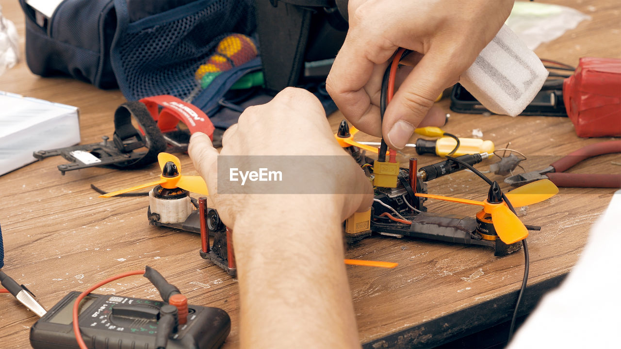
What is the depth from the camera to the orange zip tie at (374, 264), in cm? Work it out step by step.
Opposite edges: (344, 261), (397, 265)
Real size across the view ~ 3.5 cm
Size in pixels = sqrt((397 - 344)**2 + (265 - 261)**2) = 53 px
Focal length ~ 1300 px
Depth = focal length * real size / size in pixels = 1300 * 3.5 / 53 = 85.8 cm
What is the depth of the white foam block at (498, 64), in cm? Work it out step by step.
Opposite edges: (530, 49), (481, 104)
Real size across the view ~ 4.9 cm
Size in pixels = sqrt((530 - 481)**2 + (104 - 49)**2) = 74 px
Depth = focal length * real size / size in pixels = 1300 * 4.9 / 74 = 86.1 cm
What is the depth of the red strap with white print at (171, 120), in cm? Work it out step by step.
Opposite edges: (139, 100), (212, 140)
Real size across the view ~ 6.5 cm
Size in pixels = sqrt((212 - 139)**2 + (140 - 100)**2) = 83 px
Depth = focal length * real size / size in pixels = 1300 * 6.5 / 83 = 101.8 cm
